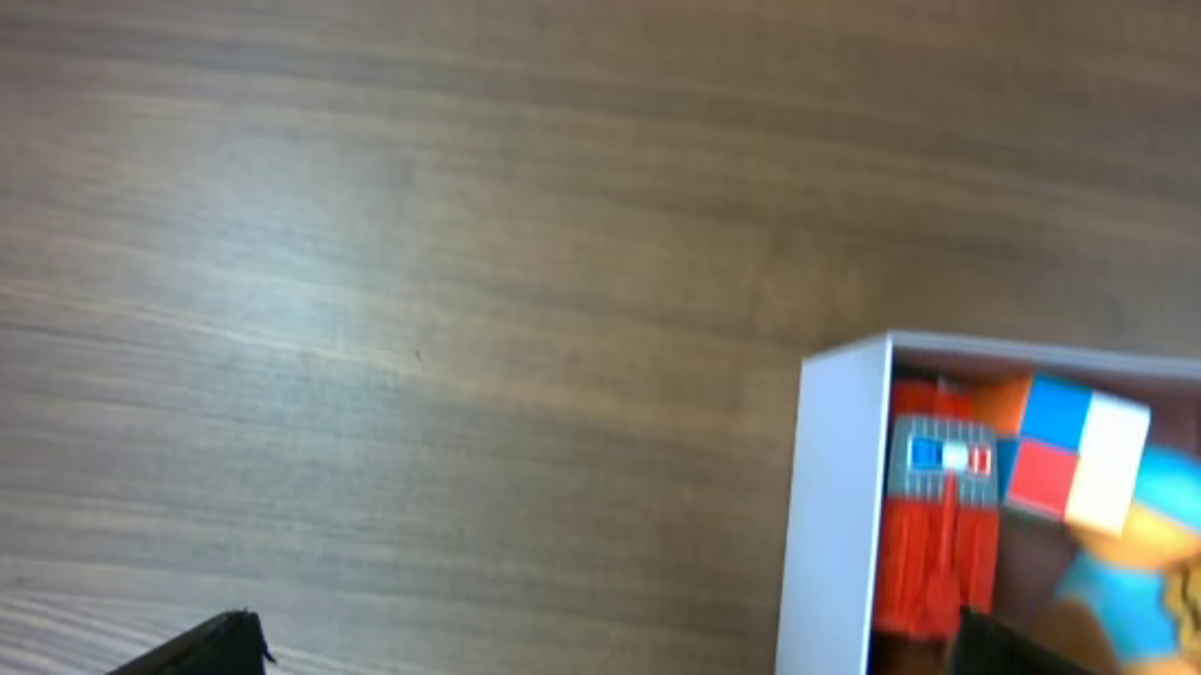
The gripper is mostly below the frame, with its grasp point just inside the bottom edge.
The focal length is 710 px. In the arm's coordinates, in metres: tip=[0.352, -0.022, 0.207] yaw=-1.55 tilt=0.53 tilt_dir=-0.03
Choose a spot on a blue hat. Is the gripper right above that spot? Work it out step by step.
Blue hat: at (1182, 489)
Where the gripper would land: (592, 507)
Error right in the image ≈ 0.229 m
Error up in the image ≈ 0.011 m
Image right, in the arm's axes = (cos(yaw), sin(yaw)) = (cos(-1.55), sin(-1.55)) = (0.021, -1.000)
Image up, in the arm's axes = (-sin(yaw), cos(yaw)) = (1.000, 0.021)
Move = error right · image right + error up · image up = 0.229 · (0.021, -1.000) + 0.011 · (1.000, 0.021) = (0.016, -0.229) m
Goal = tip + move = (0.352, -0.022) + (0.016, -0.229) = (0.368, -0.251) m
Distance to move = √(0.016² + (-0.229)²) = 0.230 m
Lined up (within 0.02 m)? 0.230 ≥ 0.02, so no
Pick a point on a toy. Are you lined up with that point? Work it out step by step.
Toy: at (1074, 430)
Where the gripper would land: (592, 507)
Error right in the image ≈ 0.185 m
Error up in the image ≈ 0.034 m
Image right, in the arm's axes = (cos(yaw), sin(yaw)) = (cos(-1.55), sin(-1.55)) = (0.021, -1.000)
Image up, in the arm's axes = (-sin(yaw), cos(yaw)) = (1.000, 0.021)
Move = error right · image right + error up · image up = 0.185 · (0.021, -1.000) + 0.034 · (1.000, 0.021) = (0.038, -0.184) m
Goal = tip + move = (0.352, -0.022) + (0.038, -0.184) = (0.390, -0.206) m
Distance to move = √(0.038² + (-0.184)²) = 0.188 m
Lined up (within 0.02 m)? 0.188 ≥ 0.02, so no
